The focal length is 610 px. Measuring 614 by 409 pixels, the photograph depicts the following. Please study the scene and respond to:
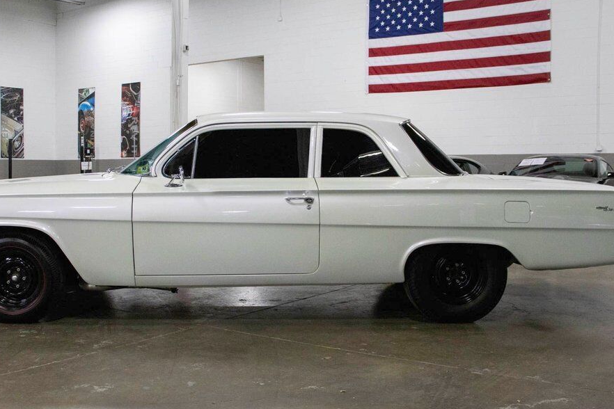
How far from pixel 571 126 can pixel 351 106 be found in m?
5.22

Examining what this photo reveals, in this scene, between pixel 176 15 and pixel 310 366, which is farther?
pixel 176 15

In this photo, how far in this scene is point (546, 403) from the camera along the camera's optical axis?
3.25 meters

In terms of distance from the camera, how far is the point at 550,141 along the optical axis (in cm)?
1377

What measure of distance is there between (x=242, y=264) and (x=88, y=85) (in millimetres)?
19114

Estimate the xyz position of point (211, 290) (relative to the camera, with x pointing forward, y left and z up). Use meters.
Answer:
(6.07, 0.94, -0.85)

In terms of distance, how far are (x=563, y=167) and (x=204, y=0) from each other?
38.6 feet

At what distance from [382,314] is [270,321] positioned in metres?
0.95

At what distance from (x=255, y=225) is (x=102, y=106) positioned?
18.4 metres

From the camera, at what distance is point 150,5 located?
776 inches

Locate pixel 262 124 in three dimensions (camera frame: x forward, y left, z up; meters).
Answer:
(4.68, 0.34, 0.61)

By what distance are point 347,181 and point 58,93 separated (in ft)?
68.2

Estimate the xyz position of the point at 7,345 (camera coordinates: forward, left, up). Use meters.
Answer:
(4.10, 2.04, -0.96)

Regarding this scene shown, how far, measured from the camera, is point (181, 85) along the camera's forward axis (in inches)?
448

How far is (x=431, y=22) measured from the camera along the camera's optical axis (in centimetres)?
1469

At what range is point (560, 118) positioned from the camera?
13629 mm

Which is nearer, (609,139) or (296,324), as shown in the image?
(296,324)

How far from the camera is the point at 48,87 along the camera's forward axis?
22.4 m

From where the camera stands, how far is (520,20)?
13.8 metres

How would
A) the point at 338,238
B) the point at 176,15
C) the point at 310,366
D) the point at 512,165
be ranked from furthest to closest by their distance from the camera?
1. the point at 512,165
2. the point at 176,15
3. the point at 338,238
4. the point at 310,366

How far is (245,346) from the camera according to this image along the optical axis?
13.6ft

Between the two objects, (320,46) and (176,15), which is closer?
(176,15)

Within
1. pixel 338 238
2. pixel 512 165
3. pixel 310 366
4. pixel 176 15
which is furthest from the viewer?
pixel 512 165
